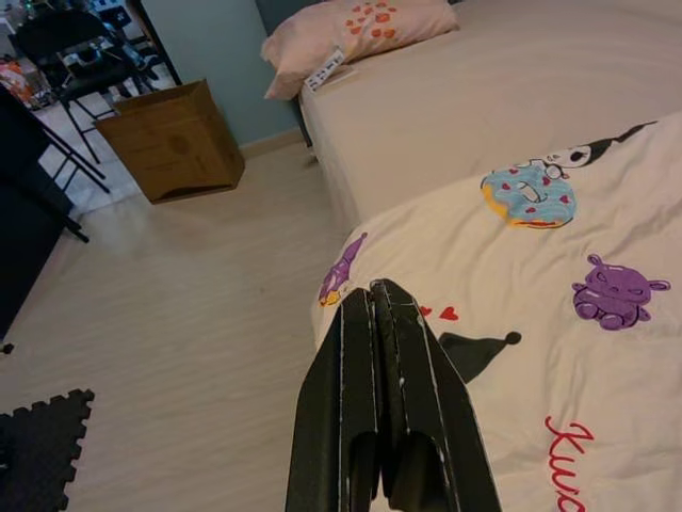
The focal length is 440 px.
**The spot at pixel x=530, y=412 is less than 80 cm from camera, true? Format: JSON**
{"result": true}

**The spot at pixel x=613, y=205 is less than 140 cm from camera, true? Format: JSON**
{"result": true}

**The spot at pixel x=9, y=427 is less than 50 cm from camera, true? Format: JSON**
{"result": false}

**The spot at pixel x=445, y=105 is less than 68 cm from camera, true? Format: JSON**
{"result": false}

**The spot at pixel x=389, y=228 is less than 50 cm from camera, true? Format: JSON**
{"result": false}

